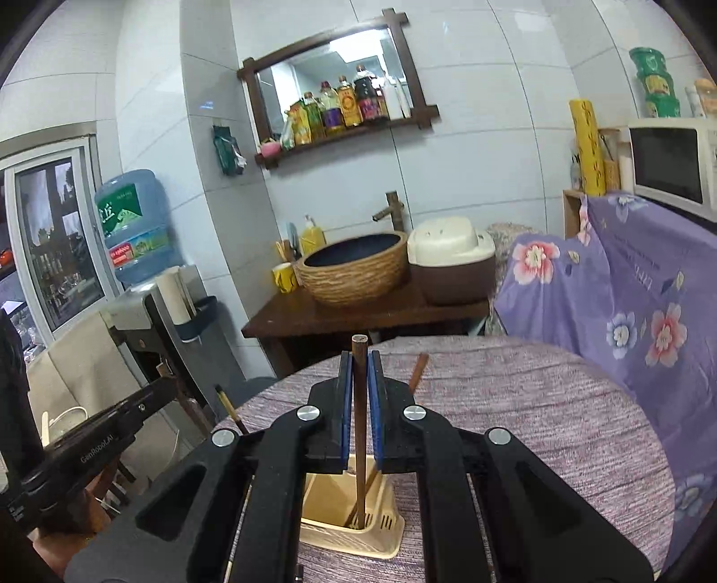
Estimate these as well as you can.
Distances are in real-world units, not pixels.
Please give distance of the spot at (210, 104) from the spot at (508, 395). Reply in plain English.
The straight-line distance between the spot at (210, 104) and the spot at (508, 395) is 125.4 cm.
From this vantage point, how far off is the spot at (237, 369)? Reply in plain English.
The distance from the camera to the spot at (237, 369) is 105.5 cm.
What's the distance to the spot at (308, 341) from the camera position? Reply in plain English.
In camera coordinates, the spot at (308, 341) has a depth of 106.7 cm.
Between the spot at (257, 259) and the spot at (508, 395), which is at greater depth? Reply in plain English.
From the camera's viewpoint, the farther of the spot at (257, 259) and the spot at (508, 395) is the spot at (257, 259).
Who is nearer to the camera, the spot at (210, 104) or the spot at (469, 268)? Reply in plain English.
Of the spot at (210, 104) and the spot at (469, 268), the shallower in depth is the spot at (469, 268).
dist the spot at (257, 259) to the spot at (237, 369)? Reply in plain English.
The distance separating the spot at (257, 259) and the spot at (237, 369) is roughly 47.4 cm.
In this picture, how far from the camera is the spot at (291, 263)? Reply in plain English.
The camera sees the spot at (291, 263) at a depth of 114.0 cm.
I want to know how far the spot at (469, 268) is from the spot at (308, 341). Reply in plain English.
Between the spot at (469, 268) and the spot at (308, 341), the distance is 69.3 cm.
